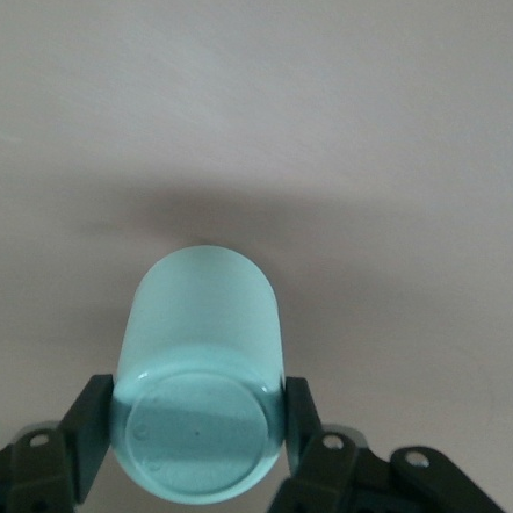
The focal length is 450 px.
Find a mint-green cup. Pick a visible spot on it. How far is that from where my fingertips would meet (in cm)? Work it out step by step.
Where the fingertips would meet: at (202, 399), depth: about 16.4 cm
Mint-green cup: at (196, 417), depth: about 13.5 cm
Ahead = object depth - fingertip depth = 13.5 - 16.4 = -2.9 cm
Right of the fingertips: about 0.0 cm
Down from the fingertips: about -0.5 cm
Straight-line distance = sqrt(ahead^2 + right^2 + down^2) = sqrt((-2.9)^2 + 0.0^2 + (-0.5)^2) = 2.9 cm
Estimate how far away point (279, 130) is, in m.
0.254
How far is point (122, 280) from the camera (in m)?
0.269
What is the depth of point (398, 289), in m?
0.274
